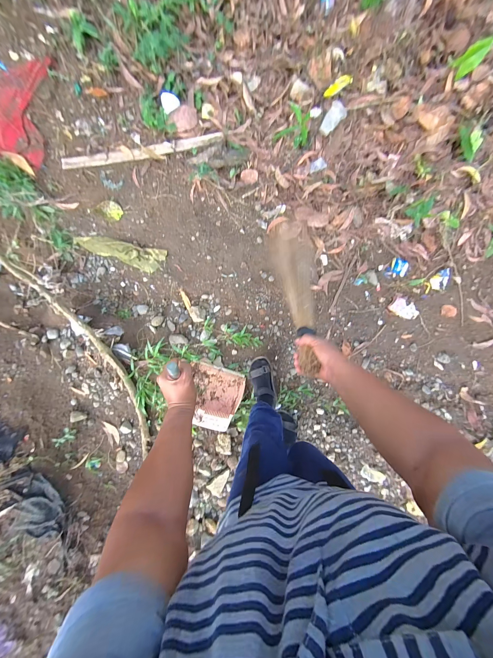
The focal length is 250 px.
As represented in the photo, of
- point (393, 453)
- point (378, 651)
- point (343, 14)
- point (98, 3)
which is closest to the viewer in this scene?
point (378, 651)

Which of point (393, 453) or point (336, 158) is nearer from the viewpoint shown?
point (393, 453)

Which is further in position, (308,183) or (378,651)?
(308,183)

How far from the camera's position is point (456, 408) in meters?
1.15

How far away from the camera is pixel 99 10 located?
3.380 ft

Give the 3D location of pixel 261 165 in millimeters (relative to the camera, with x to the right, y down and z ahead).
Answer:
(67, -741, 1137)

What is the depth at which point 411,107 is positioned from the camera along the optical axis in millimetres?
1060

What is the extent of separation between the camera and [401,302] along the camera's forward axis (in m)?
1.17

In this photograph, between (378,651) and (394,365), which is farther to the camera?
(394,365)

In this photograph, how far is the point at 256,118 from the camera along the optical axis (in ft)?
3.86

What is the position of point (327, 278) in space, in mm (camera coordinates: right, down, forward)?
(375, -236, 1170)

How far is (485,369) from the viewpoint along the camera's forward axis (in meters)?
1.16

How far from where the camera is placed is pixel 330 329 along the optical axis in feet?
3.87

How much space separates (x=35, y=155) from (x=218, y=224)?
825 mm

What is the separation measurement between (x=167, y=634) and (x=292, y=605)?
8.4 centimetres

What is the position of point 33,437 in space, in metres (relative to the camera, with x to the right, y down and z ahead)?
(-0.977, 0.495, 1.151)

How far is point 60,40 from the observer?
1009mm

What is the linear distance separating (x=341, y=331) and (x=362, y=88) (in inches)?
41.43

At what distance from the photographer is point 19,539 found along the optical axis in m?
1.03

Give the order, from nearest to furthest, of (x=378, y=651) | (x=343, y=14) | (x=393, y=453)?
1. (x=378, y=651)
2. (x=393, y=453)
3. (x=343, y=14)

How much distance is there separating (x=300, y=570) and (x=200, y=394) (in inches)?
38.73

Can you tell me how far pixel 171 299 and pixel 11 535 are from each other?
1184mm

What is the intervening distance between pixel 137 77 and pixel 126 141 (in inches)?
10.45
